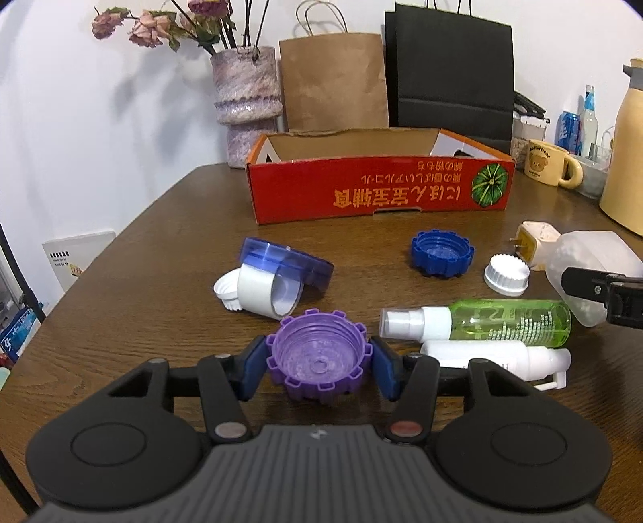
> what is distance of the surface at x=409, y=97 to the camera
Approximately 18.4 inches
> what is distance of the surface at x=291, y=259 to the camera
Approximately 7.3 inches
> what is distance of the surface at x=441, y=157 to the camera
Approximately 11.7 inches
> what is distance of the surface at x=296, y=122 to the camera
Approximately 21.9 inches
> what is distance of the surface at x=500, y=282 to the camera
Approximately 8.2 inches
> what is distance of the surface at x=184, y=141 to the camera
Approximately 24.4 inches
